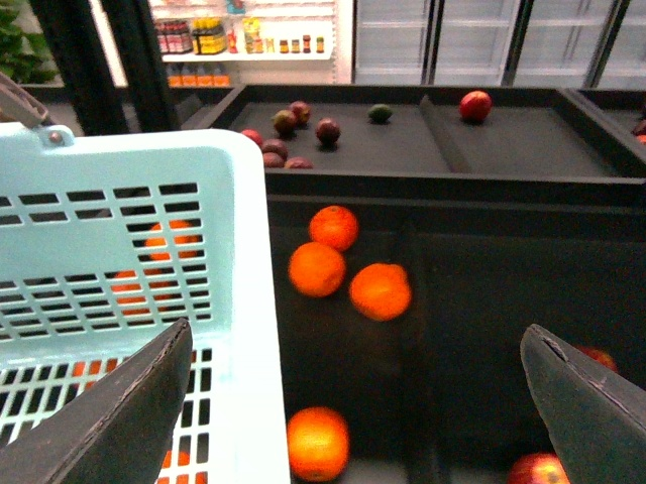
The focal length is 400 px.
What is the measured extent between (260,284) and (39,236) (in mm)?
196

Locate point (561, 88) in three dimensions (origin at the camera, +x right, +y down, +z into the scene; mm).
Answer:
(738, -492, 1232)

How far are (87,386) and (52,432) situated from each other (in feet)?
1.09

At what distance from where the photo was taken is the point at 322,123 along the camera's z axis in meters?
1.17

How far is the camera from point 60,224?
280 millimetres

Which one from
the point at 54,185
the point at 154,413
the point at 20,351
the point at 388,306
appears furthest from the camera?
the point at 388,306

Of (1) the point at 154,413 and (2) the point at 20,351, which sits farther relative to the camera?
(2) the point at 20,351

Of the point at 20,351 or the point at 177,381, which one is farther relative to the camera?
the point at 20,351

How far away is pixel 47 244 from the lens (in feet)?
0.94

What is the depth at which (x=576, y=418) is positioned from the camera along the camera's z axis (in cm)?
8.1

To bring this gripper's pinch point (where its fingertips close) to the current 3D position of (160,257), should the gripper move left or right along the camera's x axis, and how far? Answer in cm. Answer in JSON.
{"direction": "left", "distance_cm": 13.4}

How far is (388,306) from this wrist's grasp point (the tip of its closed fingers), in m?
0.52

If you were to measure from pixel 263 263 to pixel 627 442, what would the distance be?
157 mm

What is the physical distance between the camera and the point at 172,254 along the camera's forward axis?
302 mm

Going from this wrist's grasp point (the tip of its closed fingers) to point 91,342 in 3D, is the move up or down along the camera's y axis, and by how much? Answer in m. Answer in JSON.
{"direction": "down", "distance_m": 0.063}

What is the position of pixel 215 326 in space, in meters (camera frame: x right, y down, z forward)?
(-0.099, 0.073, 0.368)

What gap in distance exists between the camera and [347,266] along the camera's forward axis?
0.75m

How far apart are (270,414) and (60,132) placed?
0.711 feet

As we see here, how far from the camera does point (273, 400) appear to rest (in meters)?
0.15

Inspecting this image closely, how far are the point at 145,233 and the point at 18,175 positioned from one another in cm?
8.3

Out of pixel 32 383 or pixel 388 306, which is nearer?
pixel 32 383

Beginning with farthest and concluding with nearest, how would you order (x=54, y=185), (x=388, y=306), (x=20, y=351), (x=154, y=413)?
(x=388, y=306) → (x=20, y=351) → (x=54, y=185) → (x=154, y=413)

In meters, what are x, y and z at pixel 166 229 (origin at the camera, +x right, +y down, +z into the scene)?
(-0.114, -0.013, 0.289)

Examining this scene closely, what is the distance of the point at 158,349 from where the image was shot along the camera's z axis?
0.09 m

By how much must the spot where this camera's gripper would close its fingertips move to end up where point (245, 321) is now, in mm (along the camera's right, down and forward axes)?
(-42, 10, 76)

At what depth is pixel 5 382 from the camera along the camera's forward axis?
34.3 centimetres

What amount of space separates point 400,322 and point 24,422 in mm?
488
